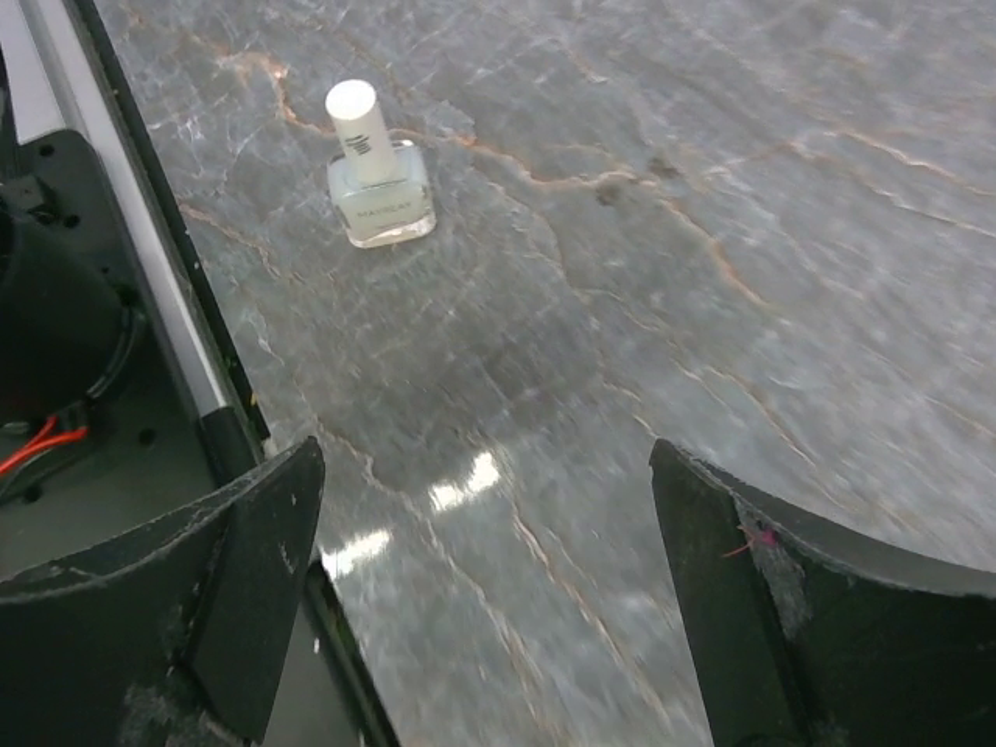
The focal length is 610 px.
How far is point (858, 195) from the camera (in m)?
0.243
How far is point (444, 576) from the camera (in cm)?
19.7
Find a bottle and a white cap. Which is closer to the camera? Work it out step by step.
Bottle: at (378, 182), depth ≈ 21.0 cm
White cap: at (350, 105), depth ≈ 18.3 cm
Comparison: 18.3 < 21.0
Answer: white cap
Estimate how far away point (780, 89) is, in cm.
26.3
